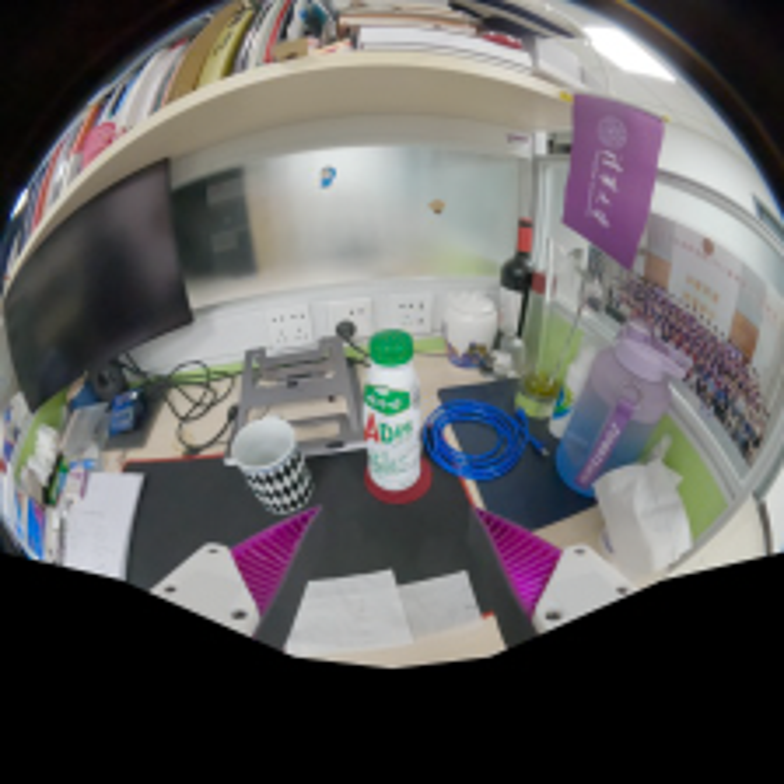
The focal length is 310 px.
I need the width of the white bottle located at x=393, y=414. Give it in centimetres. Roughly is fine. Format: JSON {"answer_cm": 5}
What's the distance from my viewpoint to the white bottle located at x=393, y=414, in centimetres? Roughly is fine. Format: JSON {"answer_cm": 29}
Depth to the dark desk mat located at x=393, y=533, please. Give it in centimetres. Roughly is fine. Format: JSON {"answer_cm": 32}
